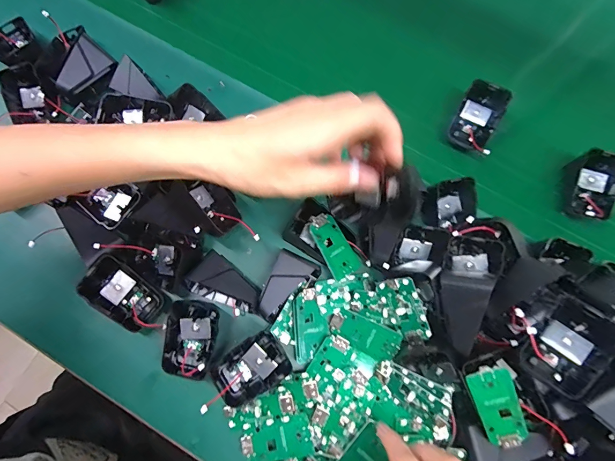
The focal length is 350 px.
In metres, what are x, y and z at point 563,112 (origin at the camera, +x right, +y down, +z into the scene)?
(0.530, -0.247, 0.805)

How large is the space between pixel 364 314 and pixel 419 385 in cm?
7.3

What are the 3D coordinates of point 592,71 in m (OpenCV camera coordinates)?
(0.554, -0.313, 0.760)

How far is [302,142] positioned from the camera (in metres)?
0.224

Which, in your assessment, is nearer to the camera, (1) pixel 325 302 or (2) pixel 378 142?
(2) pixel 378 142

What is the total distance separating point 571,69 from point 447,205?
0.663 metres

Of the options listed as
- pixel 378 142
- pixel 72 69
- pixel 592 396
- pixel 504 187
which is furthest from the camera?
pixel 504 187

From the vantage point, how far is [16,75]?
0.321 metres

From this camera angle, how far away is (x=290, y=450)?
302 mm

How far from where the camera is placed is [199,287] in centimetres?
33.0

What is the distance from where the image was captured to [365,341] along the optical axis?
336 millimetres

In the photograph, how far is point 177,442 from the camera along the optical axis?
0.307 metres

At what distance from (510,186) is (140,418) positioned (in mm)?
904

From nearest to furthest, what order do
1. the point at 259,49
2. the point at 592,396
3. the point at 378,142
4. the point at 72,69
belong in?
the point at 378,142 < the point at 592,396 < the point at 72,69 < the point at 259,49

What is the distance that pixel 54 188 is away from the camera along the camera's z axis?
0.676 ft

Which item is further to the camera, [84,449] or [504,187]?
[504,187]

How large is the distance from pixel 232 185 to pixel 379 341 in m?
0.207

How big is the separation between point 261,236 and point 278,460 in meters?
0.200

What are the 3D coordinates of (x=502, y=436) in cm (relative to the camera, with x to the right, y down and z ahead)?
(15.3, 16.4, 30.0)

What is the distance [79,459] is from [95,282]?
0.143 meters

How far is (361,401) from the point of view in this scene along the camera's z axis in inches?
12.45

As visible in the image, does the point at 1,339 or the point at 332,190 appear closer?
the point at 332,190

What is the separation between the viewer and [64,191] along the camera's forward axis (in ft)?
0.691
